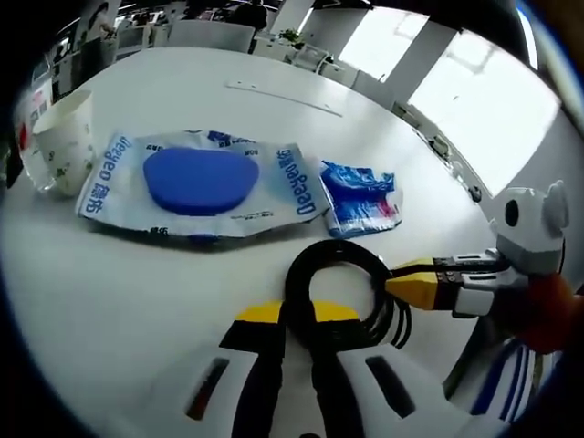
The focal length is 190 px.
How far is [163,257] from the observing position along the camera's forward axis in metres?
0.11

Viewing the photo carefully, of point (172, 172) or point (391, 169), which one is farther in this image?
point (391, 169)

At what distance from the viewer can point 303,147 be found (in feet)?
0.83

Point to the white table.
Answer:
(109,273)

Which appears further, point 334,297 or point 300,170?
point 300,170

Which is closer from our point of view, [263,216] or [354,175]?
[263,216]

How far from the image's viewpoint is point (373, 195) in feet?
0.74

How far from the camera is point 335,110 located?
1.424 feet

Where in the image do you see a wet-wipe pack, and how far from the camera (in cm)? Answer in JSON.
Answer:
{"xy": [202, 182], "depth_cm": 13.9}

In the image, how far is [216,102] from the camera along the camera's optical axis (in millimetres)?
245

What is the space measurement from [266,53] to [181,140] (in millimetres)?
3059

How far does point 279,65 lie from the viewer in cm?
63.2

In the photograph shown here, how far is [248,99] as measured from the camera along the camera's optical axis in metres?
0.29

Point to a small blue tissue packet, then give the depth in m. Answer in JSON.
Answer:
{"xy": [361, 197], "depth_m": 0.214}

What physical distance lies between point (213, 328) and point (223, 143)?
169 mm

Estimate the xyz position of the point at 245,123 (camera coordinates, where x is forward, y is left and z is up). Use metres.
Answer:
(0.235, 0.072, 0.128)

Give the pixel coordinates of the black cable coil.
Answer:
[343,283]

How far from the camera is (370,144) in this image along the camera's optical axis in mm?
387

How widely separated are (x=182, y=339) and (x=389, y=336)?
162 millimetres

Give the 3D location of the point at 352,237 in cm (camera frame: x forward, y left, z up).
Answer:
(19.1, -5.6, -2.1)

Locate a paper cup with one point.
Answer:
(63, 138)

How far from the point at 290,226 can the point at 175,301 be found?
0.11 meters
